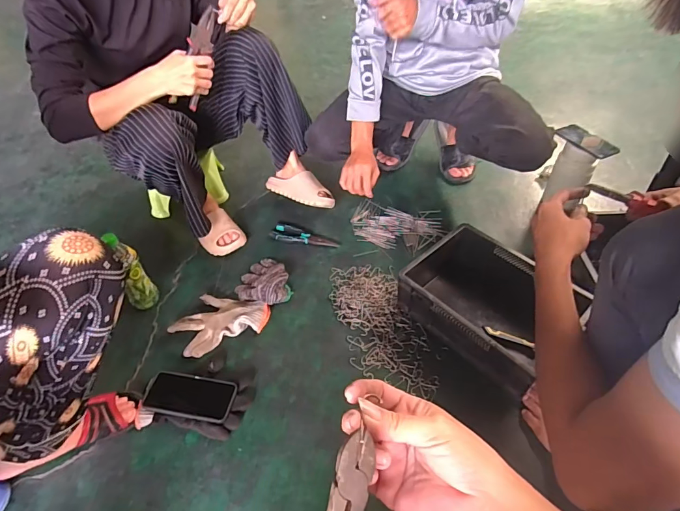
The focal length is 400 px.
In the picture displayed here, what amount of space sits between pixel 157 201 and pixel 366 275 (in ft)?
2.270

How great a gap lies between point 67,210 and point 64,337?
906 mm

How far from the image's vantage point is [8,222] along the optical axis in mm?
1272

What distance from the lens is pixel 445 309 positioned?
819 millimetres

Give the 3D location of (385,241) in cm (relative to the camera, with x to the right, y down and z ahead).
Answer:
(12.6, -3.9, 111.3)

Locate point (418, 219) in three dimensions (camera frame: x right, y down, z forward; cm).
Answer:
(22.8, -10.3, 116.3)

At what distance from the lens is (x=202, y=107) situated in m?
1.033

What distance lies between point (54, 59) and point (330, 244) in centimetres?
71.0

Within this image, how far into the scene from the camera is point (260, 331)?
0.922m

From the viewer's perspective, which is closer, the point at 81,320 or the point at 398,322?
the point at 81,320

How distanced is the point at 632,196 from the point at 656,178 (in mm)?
648

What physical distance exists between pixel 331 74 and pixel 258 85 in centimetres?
98.8

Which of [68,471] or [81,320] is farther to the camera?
[68,471]

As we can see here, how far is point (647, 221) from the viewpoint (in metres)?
0.407

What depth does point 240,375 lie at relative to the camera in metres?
0.848

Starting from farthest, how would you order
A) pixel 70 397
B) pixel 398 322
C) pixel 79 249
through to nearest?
1. pixel 398 322
2. pixel 70 397
3. pixel 79 249

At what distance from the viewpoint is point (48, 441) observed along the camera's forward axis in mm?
678

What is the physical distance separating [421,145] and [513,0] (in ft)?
1.932

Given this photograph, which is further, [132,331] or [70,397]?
[132,331]

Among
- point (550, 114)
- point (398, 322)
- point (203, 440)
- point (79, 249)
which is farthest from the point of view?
point (550, 114)

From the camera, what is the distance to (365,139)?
103.5 centimetres

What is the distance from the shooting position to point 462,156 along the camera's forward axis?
125.4 cm

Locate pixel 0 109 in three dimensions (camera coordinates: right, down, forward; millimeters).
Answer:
(-1464, -629, 1727)
